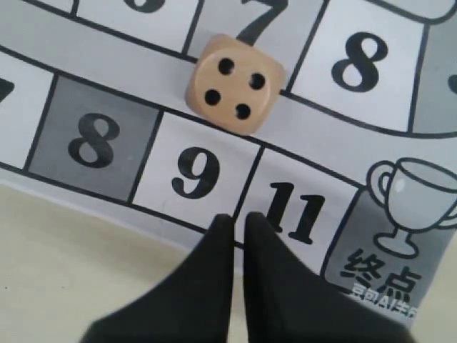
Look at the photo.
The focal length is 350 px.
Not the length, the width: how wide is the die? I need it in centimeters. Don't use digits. three centimetres
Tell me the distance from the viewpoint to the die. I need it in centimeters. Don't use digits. twelve centimetres
